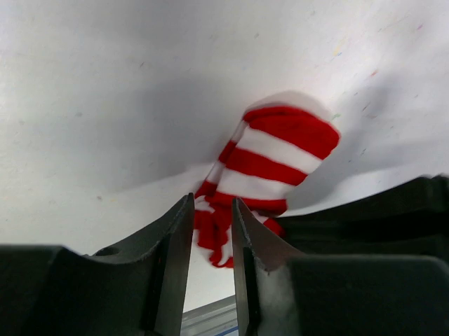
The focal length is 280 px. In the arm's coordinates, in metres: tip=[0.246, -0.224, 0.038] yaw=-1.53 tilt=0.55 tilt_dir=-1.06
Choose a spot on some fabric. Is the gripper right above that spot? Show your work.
Fabric: pixel (279, 143)
Spot straight below the gripper: (190, 171)
Gap right in the image ≈ 0.060 m
Gap up in the image ≈ 0.009 m
Image right, in the arm's axes = (cos(yaw), sin(yaw)) = (cos(-1.53), sin(-1.53)) = (0.041, -0.999)
Image up, in the arm's axes = (-sin(yaw), cos(yaw)) = (0.999, 0.041)
Move = gap right × image right + gap up × image up = 0.060 × (0.041, -0.999) + 0.009 × (0.999, 0.041) = (0.011, -0.060) m
Goal = tip + move = (0.246, -0.224) + (0.011, -0.060) = (0.257, -0.284) m
Distance to move = √(0.011² + (-0.060)²) = 0.061 m
Lined up (within 0.02 m)? 0.061 ≥ 0.02, so no
